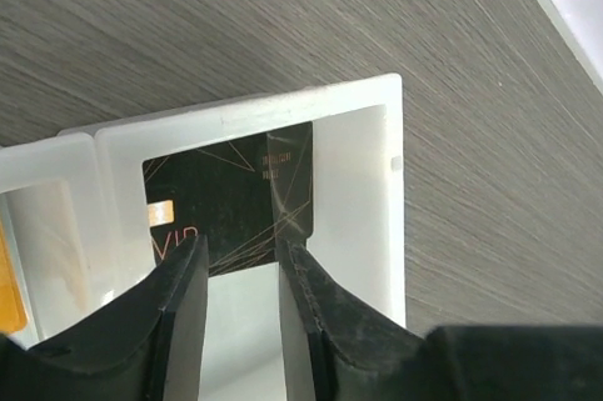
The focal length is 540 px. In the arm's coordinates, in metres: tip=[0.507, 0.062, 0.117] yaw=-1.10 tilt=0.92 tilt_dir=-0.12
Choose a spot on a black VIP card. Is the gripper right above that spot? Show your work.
Black VIP card: at (229, 188)
Spot straight below the gripper: (150, 215)
Error right in the picture ≈ 0.034 m
Error up in the picture ≈ 0.006 m
Picture right, in the arm's axes = (cos(yaw), sin(yaw)) = (cos(-1.10), sin(-1.10)) = (0.454, -0.891)
Picture up, in the arm's axes = (-sin(yaw), cos(yaw)) = (0.891, 0.454)
Move = error right × picture right + error up × picture up = 0.034 × (0.454, -0.891) + 0.006 × (0.891, 0.454) = (0.021, -0.028) m
New position = tip + move = (0.507, 0.062) + (0.021, -0.028) = (0.528, 0.034) m
Length of the move = √(0.021² + (-0.028)²) = 0.035 m
Lined up (within 0.02 m)? 0.035 ≥ 0.02, so no
